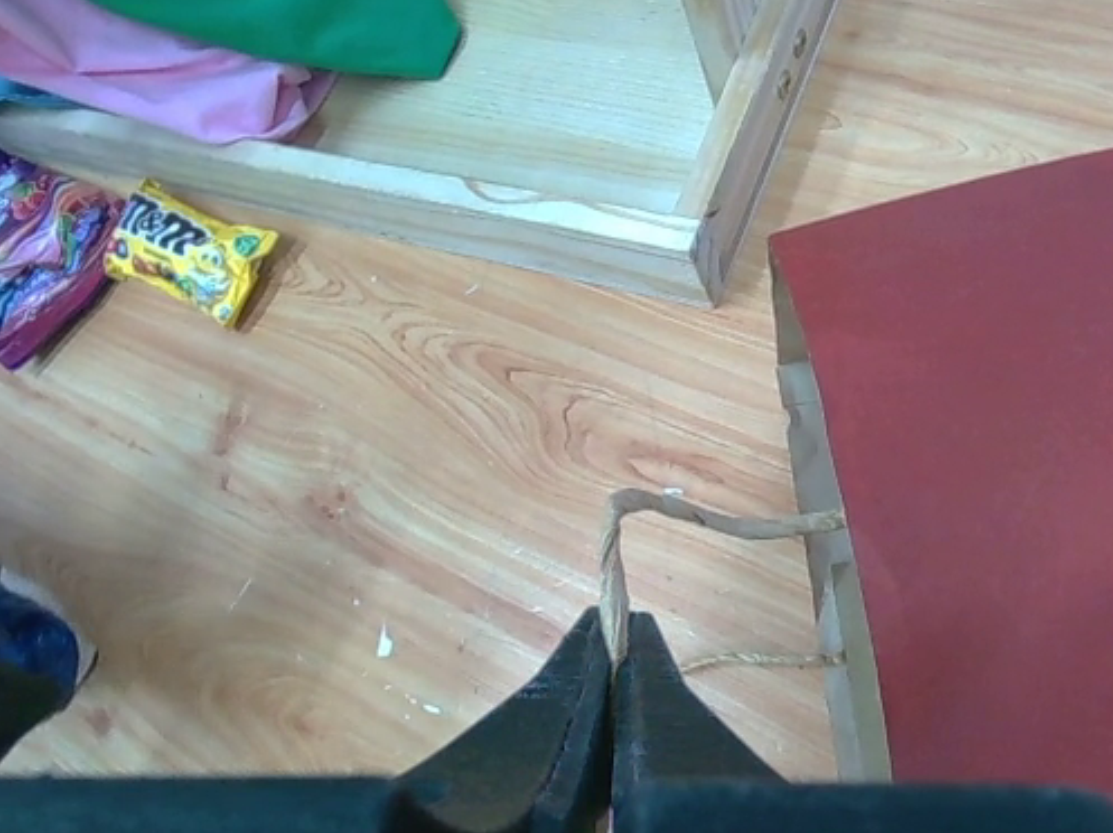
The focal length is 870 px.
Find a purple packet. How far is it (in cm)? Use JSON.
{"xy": [27, 227], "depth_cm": 54.8}
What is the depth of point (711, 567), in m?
0.388
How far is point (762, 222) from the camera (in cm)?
42.6
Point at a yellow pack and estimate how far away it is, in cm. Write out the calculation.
Pixel: (166, 245)
Edge pixels: (170, 293), (204, 215)
Span in pixels = sqrt((204 - 170)**2 + (293 - 215)**2) = 85 px
True span ~ 5.0 cm
Distance = focal length * true span / span in pixels = 870 * 5.0 / 85 = 51.2 cm
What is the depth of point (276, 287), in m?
0.506
